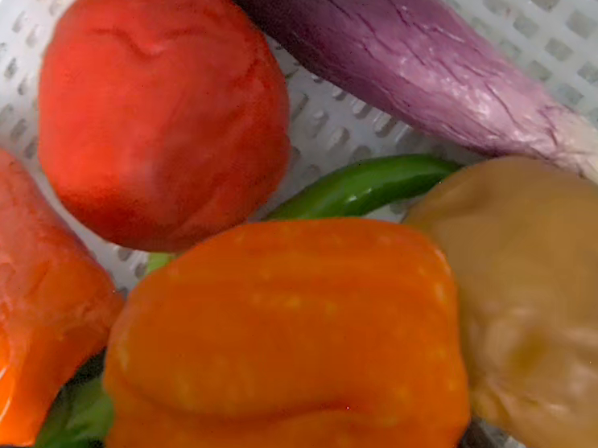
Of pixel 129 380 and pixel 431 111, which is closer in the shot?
pixel 129 380

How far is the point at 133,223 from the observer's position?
0.14 meters

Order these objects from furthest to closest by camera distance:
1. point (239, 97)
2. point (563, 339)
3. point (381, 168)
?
point (381, 168)
point (239, 97)
point (563, 339)

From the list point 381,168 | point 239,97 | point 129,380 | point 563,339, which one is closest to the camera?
point 129,380

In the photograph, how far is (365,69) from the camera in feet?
0.50

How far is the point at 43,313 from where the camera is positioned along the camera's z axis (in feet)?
0.47

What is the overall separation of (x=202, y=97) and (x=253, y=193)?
3.1cm

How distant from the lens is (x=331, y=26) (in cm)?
15.0

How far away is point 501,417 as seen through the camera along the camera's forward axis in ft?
0.41

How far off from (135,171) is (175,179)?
0.033 ft

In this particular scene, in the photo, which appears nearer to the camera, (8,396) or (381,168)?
(8,396)

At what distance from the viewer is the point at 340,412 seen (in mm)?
81

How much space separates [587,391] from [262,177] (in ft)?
0.29

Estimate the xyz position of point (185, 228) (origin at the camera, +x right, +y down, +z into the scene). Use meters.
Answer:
(-0.030, 0.000, 0.146)

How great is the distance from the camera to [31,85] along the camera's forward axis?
21.2 cm

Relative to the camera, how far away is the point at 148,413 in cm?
8.4

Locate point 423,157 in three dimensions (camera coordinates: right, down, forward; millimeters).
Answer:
(38, -20, 165)

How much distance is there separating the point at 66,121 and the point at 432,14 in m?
0.10

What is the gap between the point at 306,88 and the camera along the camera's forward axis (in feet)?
0.62

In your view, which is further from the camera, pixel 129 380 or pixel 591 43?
pixel 591 43

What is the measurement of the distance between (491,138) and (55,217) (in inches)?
5.28

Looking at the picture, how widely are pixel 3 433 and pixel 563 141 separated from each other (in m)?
0.16

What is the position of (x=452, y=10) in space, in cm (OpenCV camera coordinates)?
(4.5, -5.9, 15.4)
